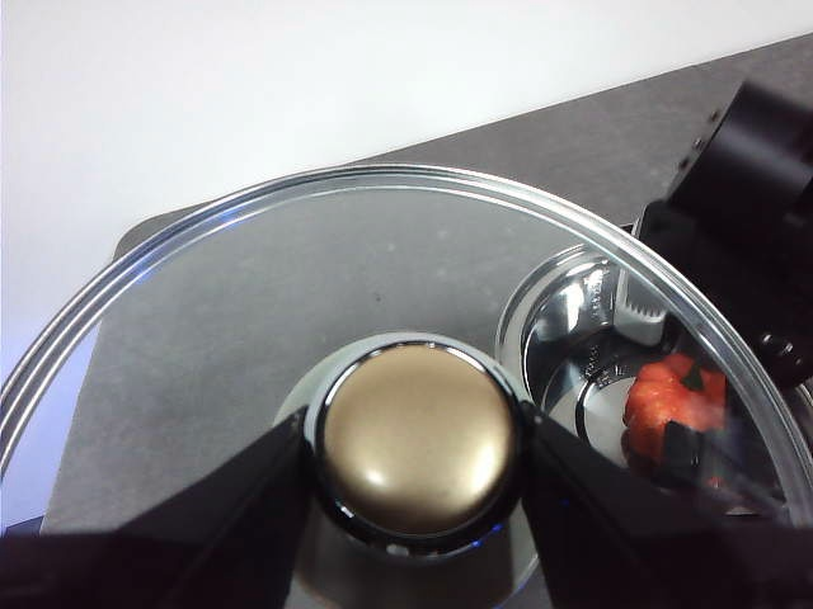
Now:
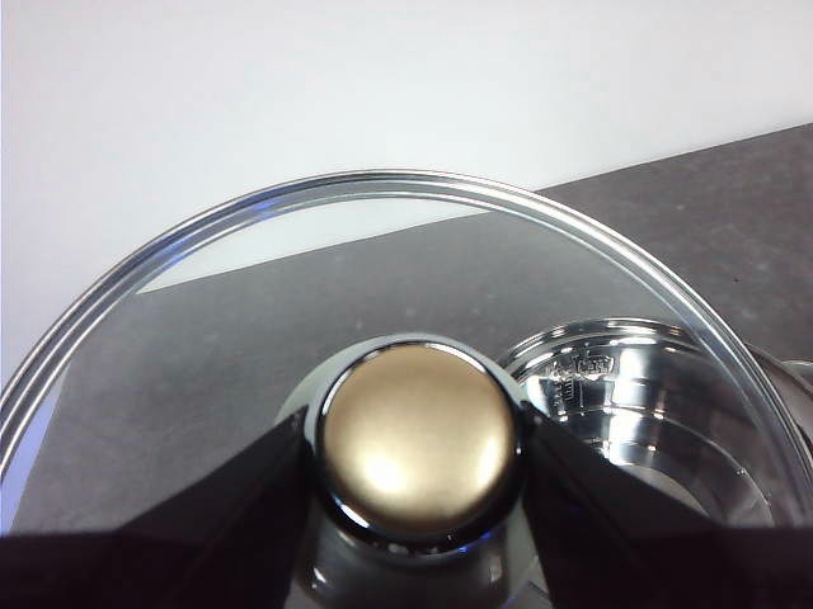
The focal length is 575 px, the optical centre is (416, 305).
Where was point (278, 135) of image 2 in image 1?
[303, 47]
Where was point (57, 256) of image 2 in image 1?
[91, 184]
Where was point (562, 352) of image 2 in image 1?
[602, 263]
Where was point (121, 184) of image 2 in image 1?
[147, 107]
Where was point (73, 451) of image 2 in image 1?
[121, 371]
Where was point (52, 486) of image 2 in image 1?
[104, 405]
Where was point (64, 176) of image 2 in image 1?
[90, 100]
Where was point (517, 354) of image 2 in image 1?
[558, 263]
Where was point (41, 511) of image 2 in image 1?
[94, 428]
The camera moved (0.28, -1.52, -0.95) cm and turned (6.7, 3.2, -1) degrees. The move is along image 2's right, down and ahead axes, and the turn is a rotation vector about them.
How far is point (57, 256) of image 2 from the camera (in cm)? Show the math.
Same point in image 1: (91, 184)
Lens distortion: small
With the camera's turn undone = (91, 184) rotated by (-6.7, -3.2, 1) degrees = (55, 244)
Disparity in y = 244 - 256 = -12 px
Pixels from centre = 244 - 305 = -61 px
Depth = (focal length * move down - pixels from centre * move ahead) / disparity = (575 * (-1.52) - (-61) * (-0.95)) / (-12) = (-874 - 57.95) / (-12) = -931.95 / (-12) = 77.7 cm
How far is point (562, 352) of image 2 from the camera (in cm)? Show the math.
Same point in image 1: (602, 263)
Lens distortion: small
With the camera's turn undone = (602, 263) rotated by (-6.7, -3.2, 1) degrees = (567, 333)
Disparity in y = 333 - 352 = -19 px
Pixels from centre = 333 - 305 = 28 px
Depth = (focal length * move down - pixels from centre * move ahead) / disparity = (575 * (-1.52) - 28 * (-0.95)) / (-19) = (-874 - (-26.6)) / (-19) = -847.4 / (-19) = 44.6 cm
